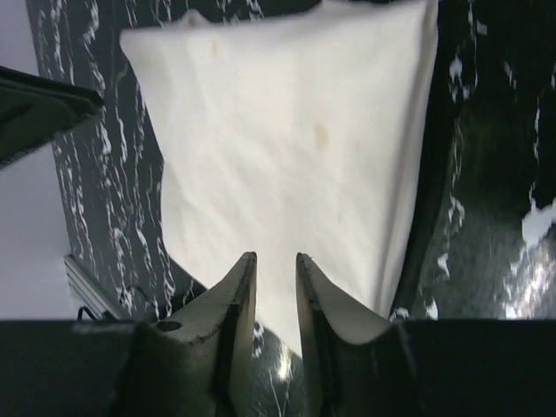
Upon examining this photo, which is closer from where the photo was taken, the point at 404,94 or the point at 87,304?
the point at 404,94

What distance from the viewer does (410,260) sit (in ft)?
0.702

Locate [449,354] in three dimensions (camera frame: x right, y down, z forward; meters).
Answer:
(0.016, 0.014, 0.032)

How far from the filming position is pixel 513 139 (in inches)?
6.43

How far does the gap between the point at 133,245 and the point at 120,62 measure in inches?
9.56

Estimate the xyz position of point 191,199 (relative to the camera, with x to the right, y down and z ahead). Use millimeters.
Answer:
(-78, -8, 316)

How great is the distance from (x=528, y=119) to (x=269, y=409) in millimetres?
350

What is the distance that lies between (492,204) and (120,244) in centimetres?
50.1

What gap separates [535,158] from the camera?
0.522ft

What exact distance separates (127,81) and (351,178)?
313mm

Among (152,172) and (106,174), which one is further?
(106,174)

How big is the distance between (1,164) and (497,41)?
291 mm

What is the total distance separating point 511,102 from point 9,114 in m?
0.280

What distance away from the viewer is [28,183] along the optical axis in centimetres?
66.5

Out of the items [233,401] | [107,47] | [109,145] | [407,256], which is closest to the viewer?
[233,401]

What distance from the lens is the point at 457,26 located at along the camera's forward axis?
0.550 ft

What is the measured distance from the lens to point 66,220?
2.268 feet

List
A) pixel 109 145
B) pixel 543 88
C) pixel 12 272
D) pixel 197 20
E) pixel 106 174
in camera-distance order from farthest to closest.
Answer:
pixel 12 272 > pixel 106 174 > pixel 109 145 > pixel 197 20 > pixel 543 88

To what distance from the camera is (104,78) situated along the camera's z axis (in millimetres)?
429

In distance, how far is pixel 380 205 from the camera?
19.3 cm

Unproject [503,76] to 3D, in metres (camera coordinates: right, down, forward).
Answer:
(0.104, -0.061, 0.160)

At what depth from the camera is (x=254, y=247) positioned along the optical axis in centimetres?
25.9

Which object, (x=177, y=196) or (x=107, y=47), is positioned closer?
(x=177, y=196)
